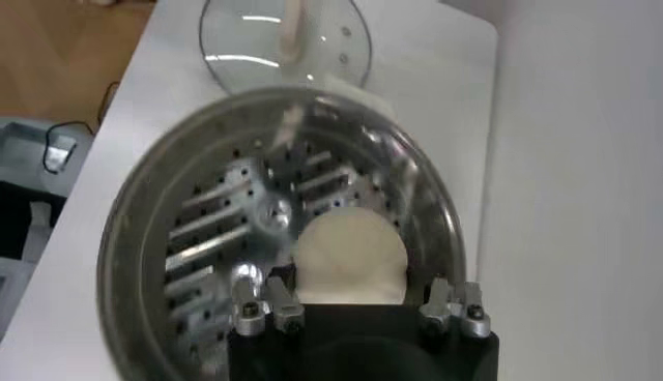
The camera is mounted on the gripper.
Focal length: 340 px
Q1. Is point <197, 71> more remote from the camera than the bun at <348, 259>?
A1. Yes.

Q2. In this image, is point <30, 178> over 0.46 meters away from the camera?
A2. Yes.

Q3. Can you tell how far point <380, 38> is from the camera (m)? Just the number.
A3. 0.609

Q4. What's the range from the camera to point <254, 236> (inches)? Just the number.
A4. 13.3

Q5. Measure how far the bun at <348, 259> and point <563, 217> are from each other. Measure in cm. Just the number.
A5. 33.5

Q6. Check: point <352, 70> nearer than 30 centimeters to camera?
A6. No.

